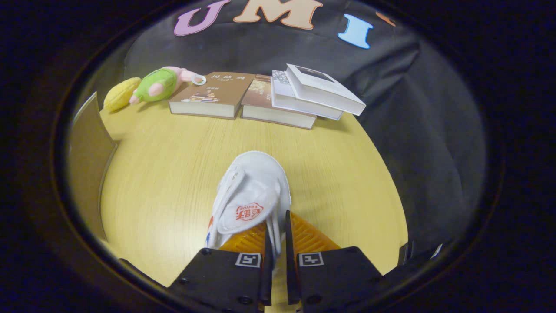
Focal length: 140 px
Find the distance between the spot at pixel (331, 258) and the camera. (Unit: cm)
6.1 cm.
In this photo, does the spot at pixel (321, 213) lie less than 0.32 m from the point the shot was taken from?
Yep.
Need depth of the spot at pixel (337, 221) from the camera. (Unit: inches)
7.9 in.
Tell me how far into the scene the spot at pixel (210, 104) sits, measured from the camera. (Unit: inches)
10.0 in.
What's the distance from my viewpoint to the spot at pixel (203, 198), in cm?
16.9 cm.
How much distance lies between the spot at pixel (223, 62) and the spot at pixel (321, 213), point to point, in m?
0.813 m.
